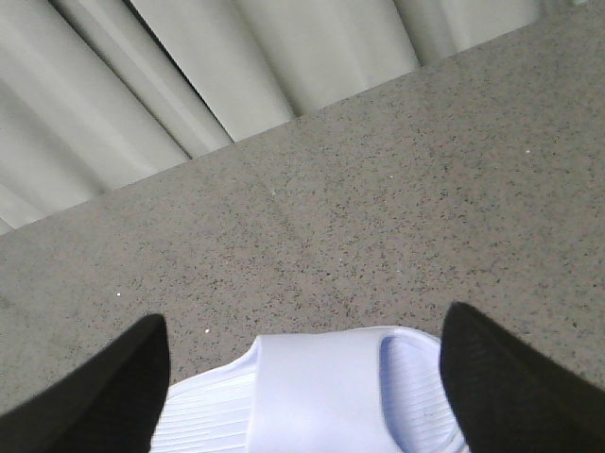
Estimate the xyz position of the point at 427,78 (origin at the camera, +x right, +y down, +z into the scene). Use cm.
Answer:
(13.9, -15.7, 52.8)

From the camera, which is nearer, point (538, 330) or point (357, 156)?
point (538, 330)

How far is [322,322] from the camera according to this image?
0.364 metres

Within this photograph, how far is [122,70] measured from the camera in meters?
0.593

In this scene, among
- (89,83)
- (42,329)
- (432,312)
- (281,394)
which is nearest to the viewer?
(281,394)

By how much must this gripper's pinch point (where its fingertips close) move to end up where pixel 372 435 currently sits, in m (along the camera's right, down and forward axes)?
(0.035, 0.084, 0.130)

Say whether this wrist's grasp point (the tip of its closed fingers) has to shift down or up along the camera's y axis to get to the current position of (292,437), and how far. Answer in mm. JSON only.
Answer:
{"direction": "down", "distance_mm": 90}

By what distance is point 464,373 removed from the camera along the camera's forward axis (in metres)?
0.102

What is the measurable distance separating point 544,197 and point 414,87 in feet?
0.764

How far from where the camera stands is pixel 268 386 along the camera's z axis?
0.273 meters

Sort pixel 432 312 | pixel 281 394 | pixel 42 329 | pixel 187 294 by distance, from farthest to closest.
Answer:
pixel 42 329, pixel 187 294, pixel 432 312, pixel 281 394

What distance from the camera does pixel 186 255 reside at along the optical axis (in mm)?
512

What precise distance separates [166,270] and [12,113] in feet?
1.154

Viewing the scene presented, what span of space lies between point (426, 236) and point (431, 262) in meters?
0.028

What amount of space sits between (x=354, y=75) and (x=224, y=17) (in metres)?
0.167

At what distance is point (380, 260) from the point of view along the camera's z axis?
0.378m

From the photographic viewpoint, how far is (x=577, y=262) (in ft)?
0.991

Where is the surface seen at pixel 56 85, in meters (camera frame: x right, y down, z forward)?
(-0.324, -0.171, 0.607)

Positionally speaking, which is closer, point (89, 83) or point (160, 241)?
point (160, 241)

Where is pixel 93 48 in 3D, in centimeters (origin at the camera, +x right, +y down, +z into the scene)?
(-26.4, -20.9, 58.0)

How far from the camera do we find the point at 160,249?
1.787 feet

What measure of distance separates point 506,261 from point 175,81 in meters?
0.448

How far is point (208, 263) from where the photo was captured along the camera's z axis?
0.483 meters

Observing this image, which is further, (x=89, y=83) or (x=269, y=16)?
(x=89, y=83)

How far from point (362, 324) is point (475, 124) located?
225 millimetres

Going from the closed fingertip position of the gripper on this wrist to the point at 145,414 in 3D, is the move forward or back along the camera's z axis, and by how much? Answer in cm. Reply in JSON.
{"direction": "back", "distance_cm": 2.0}

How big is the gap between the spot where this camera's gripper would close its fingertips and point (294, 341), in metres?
0.192
